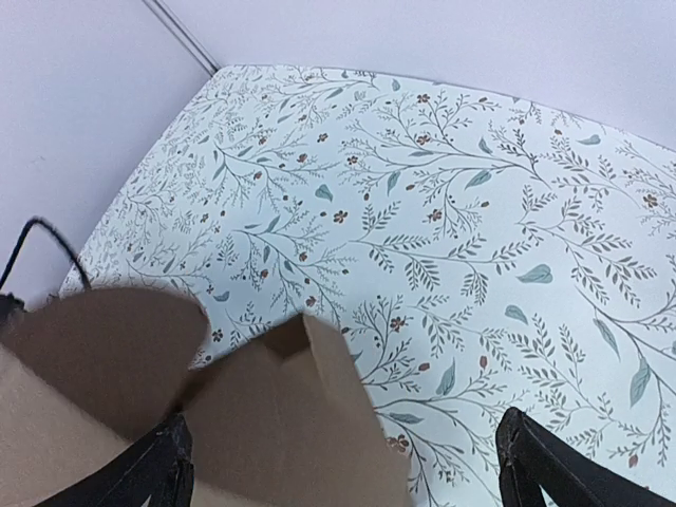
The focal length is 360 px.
**The surface at (527,265) — depth?**
28.5cm

**The surface at (145,135) — depth?**
77.7cm

**The surface at (479,129) — depth?**
37.1cm

**The surface at (168,20) — depth?**
67.0cm

**The surface at (207,149) — depth?**
61.3cm

**The surface at (367,300) — depth?**
34.1cm

**What's the spatial distance between the surface at (207,149) and the surface at (367,300)?**
44.7cm

